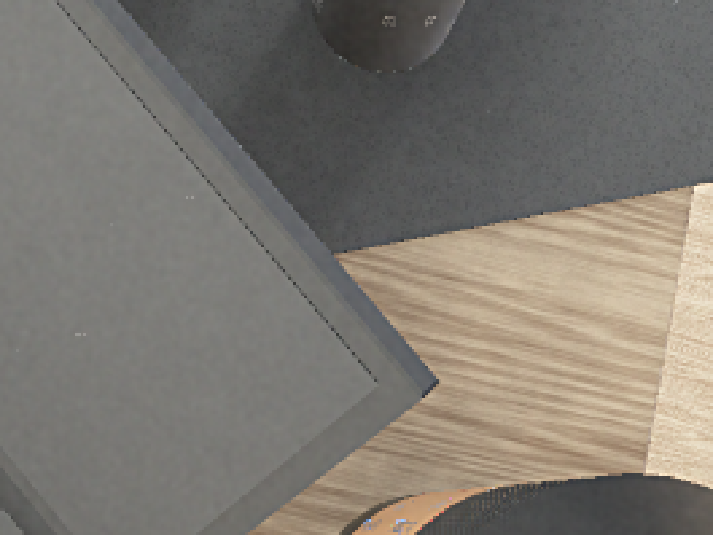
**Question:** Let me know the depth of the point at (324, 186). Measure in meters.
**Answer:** About 0.510 m

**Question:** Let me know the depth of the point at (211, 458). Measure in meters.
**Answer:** About 0.392 m

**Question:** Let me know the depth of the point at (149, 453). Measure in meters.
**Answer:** About 0.410 m

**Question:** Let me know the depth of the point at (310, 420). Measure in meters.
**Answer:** About 0.357 m

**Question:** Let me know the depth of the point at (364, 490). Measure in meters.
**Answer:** About 0.494 m

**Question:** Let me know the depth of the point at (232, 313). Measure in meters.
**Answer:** About 0.356 m

